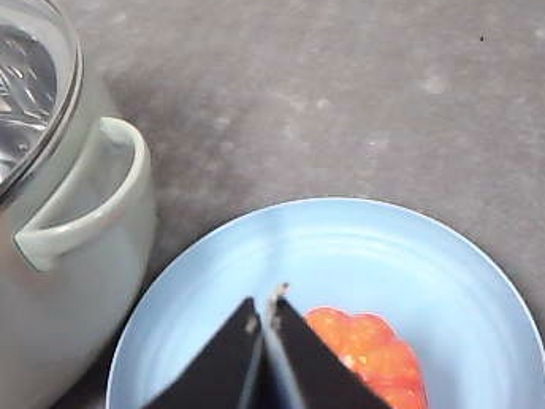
Query: Is it the case that the spot at pixel [228, 333] lies farther from the camera than the spot at pixel [398, 32]?
Result: No
Query: Need to know the nearer one: the spot at pixel [148, 368] or the spot at pixel [537, 105]. Reply in plain English.
Result: The spot at pixel [148, 368] is in front.
Query: How far is the spot at pixel [200, 232] from me, looking through this camera? Reply in plain English.
Result: Roughly 426mm.
Query: Is the spot at pixel [496, 127] more than 190mm from where the picture was taken?
Result: Yes
